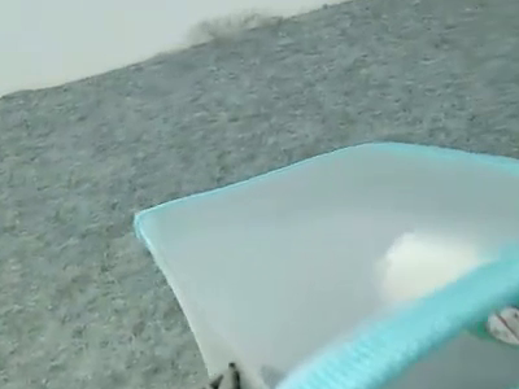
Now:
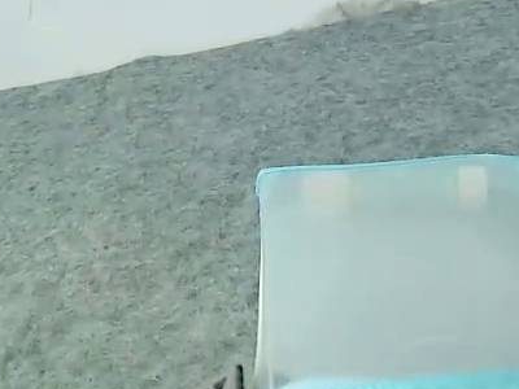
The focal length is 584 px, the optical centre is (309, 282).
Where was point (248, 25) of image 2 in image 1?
[116, 51]
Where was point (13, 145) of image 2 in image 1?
out of view
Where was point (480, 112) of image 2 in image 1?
[347, 119]
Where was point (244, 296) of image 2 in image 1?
[131, 327]
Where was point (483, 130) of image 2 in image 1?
[351, 136]
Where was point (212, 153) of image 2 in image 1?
[89, 185]
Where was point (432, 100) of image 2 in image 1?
[302, 112]
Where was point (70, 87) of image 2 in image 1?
out of view
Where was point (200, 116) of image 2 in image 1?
[74, 148]
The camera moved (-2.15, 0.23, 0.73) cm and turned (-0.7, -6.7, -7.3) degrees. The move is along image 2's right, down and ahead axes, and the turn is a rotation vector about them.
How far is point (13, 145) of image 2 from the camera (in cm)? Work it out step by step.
Same point in image 1: out of view, so can't triangulate
Depth ≈ 39.0 cm
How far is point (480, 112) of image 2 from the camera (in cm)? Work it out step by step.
Same point in image 1: (347, 119)
Lens distortion: small
Without the rotation = (347, 119) rotated by (0.7, 6.7, 7.3) degrees = (438, 119)
Parallax in x = 438 - 480 = -42 px
Pixels from centre = 438 - 309 = 129 px
Depth = (focal length × move right - pixels from centre × move ahead) / parallax = (584 × (-2.15) - 129 × 0.73) / (-42) = (-1255.6 - 94.17) / (-42) = -1349.77 / (-42) = 32.1 cm
